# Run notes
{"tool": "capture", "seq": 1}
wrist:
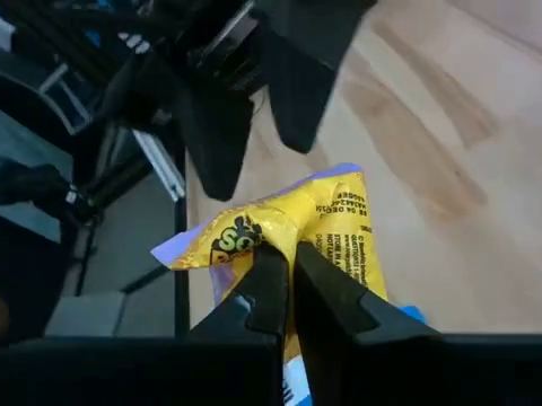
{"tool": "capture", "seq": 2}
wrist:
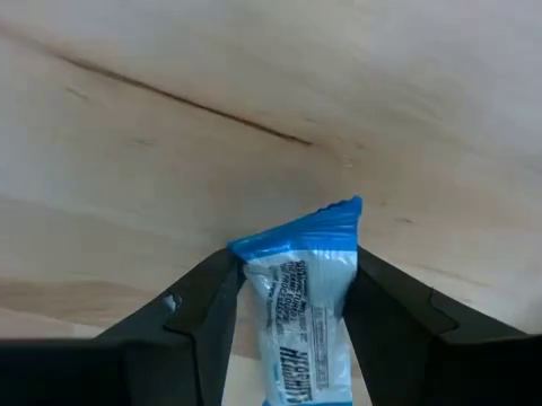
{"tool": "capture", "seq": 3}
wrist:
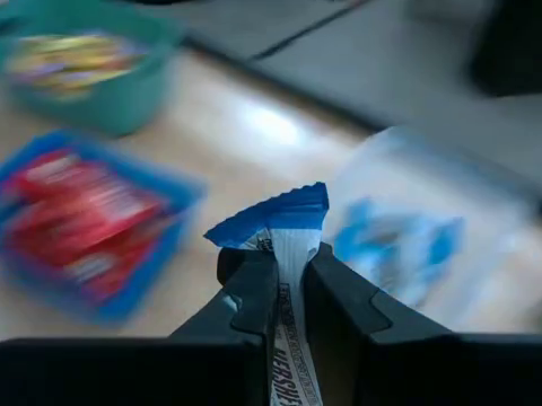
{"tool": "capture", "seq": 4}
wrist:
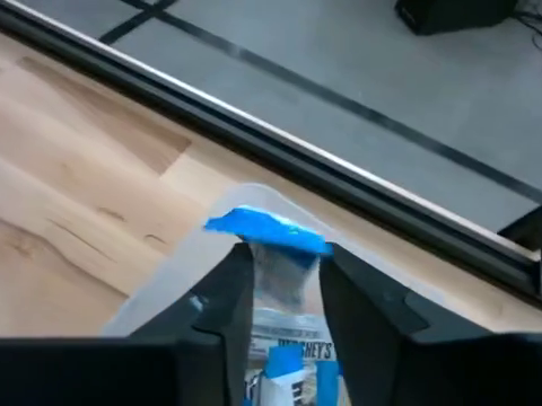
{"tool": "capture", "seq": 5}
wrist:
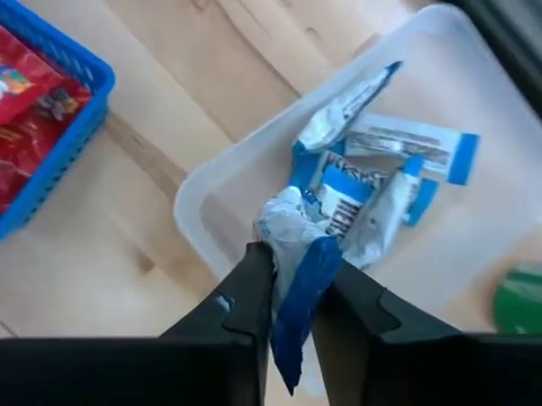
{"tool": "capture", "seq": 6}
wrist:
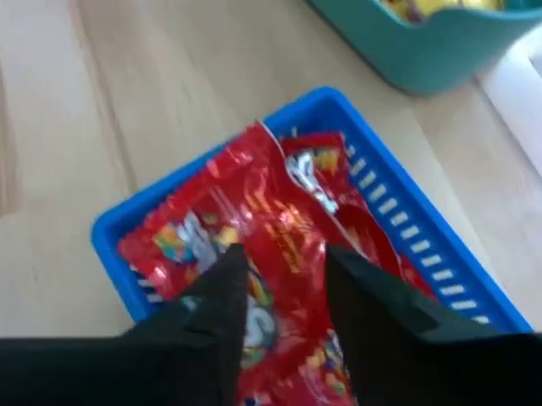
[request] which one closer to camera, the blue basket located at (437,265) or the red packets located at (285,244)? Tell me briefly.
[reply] The red packets.
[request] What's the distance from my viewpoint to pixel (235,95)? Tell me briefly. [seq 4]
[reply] That's 1593 mm.
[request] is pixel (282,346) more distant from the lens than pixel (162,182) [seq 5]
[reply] no
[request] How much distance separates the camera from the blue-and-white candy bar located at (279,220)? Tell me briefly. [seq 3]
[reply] I'd say 99 mm.
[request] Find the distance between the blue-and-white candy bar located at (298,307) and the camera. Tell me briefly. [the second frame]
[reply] The camera is 93 mm from the blue-and-white candy bar located at (298,307).
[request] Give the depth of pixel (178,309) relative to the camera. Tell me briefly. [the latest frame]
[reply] I'd estimate 66 mm.
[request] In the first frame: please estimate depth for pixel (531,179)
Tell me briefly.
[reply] 242 mm.
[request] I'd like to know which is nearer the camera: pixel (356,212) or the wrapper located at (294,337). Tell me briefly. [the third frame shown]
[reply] Pretty sure it's the wrapper located at (294,337).
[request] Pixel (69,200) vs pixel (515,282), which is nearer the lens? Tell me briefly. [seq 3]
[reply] Pixel (69,200) is in front.
